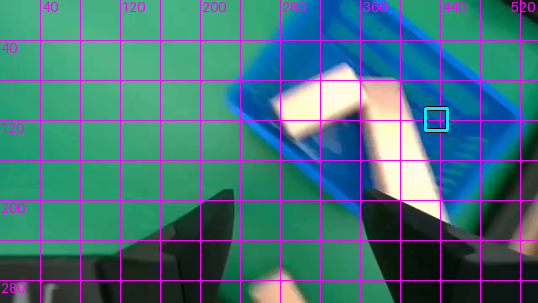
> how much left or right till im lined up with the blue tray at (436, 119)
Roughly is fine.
My estimate is 12 centimeters right.
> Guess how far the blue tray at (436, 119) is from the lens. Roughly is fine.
Depth: 20 centimeters.
